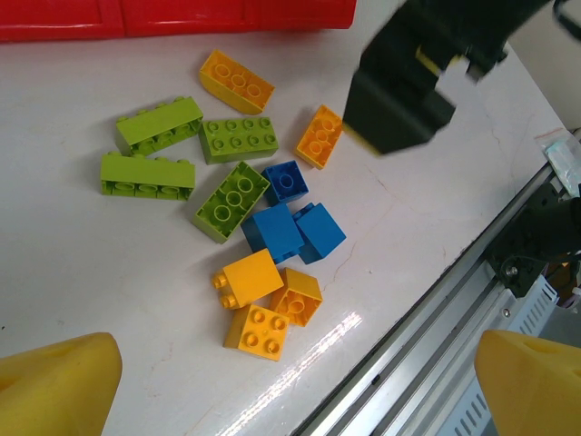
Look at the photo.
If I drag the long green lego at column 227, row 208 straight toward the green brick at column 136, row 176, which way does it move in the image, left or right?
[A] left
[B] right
A
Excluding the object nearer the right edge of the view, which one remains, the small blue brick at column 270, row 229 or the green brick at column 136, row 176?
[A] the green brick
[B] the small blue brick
A
